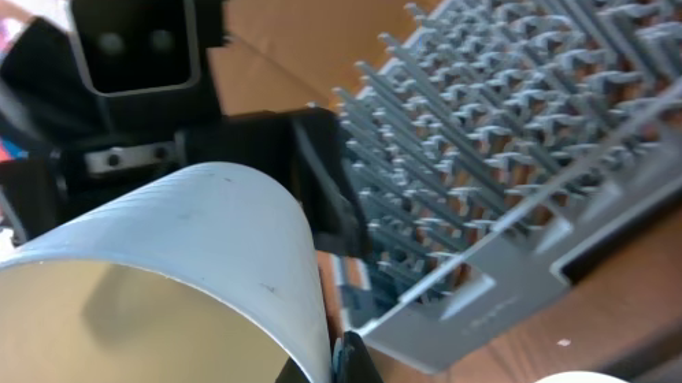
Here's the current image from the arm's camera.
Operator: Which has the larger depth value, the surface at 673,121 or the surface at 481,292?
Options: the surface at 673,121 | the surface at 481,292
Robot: the surface at 481,292
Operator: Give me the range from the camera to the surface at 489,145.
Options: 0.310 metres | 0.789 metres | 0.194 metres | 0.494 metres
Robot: 0.494 metres
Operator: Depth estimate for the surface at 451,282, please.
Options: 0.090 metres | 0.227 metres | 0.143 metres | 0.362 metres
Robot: 0.362 metres
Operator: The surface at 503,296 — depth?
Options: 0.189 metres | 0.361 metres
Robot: 0.361 metres
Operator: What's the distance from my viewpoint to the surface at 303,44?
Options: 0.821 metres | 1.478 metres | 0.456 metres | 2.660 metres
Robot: 0.821 metres
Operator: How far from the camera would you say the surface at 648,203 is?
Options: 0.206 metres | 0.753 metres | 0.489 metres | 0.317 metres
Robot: 0.317 metres
